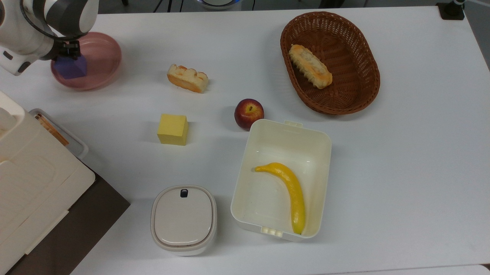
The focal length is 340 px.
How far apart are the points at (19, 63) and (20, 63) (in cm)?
0.3
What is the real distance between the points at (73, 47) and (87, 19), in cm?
22.1
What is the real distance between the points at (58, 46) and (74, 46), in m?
0.045
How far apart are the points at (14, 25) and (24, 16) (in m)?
0.037
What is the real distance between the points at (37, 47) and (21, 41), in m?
0.059
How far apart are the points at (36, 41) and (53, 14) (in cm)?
10.4
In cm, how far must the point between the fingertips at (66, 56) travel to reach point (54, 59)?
3.0
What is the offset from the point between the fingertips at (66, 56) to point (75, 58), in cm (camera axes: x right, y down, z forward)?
3.2, 0.7, -1.1
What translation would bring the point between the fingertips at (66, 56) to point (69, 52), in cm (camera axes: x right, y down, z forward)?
3.2, -0.1, -4.3
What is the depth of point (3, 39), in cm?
61.6
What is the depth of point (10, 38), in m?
0.624
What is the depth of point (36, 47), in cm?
71.0
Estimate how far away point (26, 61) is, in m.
0.730
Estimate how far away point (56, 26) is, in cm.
64.7
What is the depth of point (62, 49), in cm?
82.5
